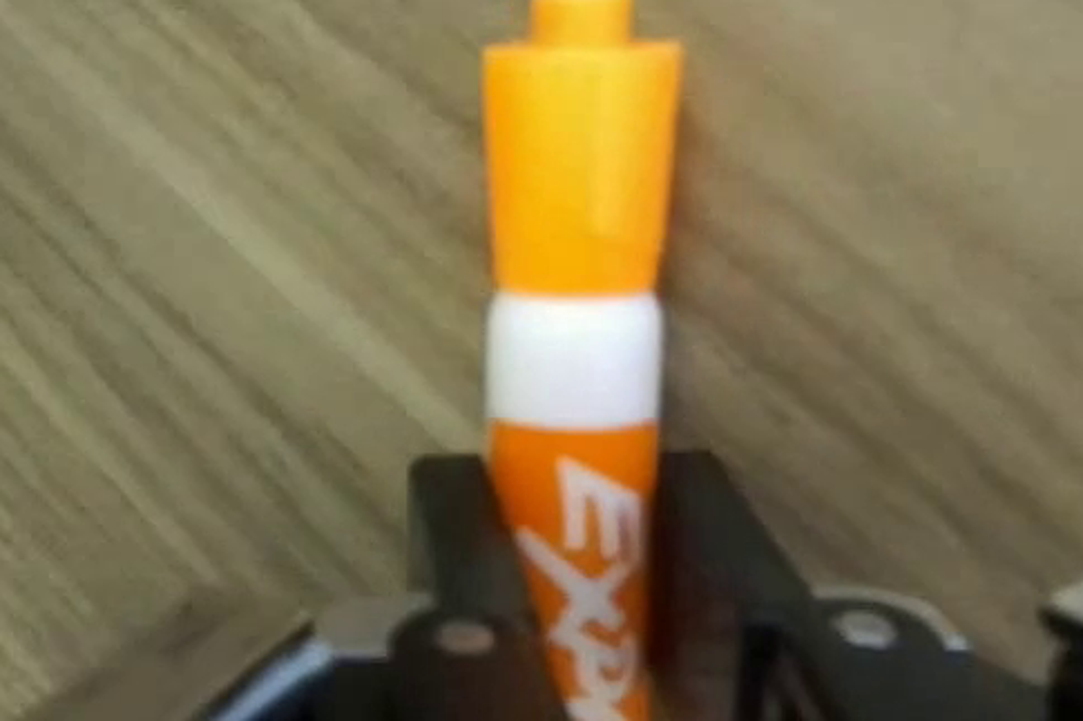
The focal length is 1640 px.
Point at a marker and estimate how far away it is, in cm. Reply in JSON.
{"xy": [581, 83], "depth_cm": 15.2}
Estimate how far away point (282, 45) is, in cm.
18.4
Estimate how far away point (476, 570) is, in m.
0.14
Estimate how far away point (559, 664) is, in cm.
16.5
